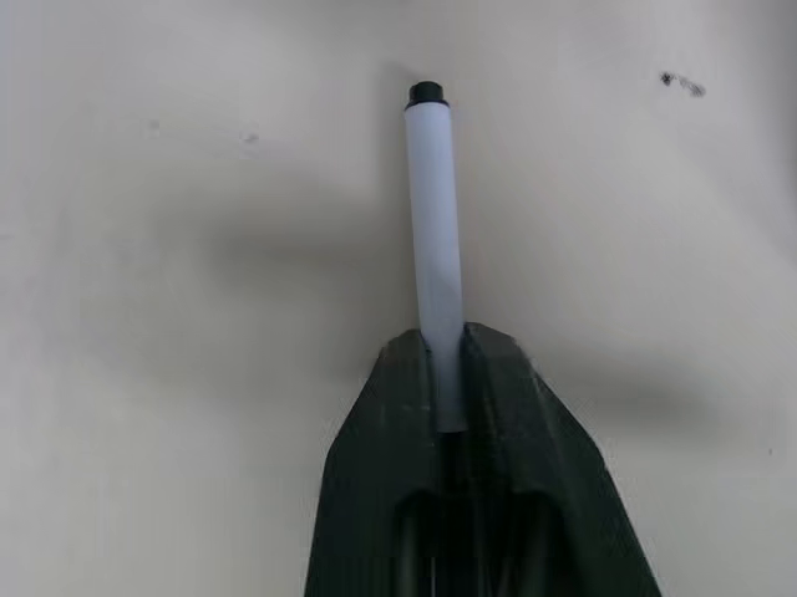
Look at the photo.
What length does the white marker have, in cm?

6.1

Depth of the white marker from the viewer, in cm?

9.1

